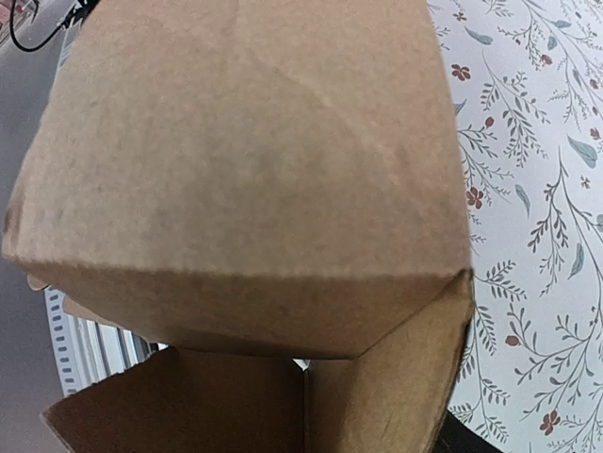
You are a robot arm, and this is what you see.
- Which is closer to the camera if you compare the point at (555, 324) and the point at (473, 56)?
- The point at (555, 324).
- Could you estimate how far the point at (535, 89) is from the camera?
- 0.200m.
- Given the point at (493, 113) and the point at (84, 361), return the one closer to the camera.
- The point at (493, 113).
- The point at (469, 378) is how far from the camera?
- 0.178m.
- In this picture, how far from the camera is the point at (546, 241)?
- 0.182m.
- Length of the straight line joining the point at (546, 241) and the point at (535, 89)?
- 0.126m.
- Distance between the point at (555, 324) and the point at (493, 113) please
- 0.161m.
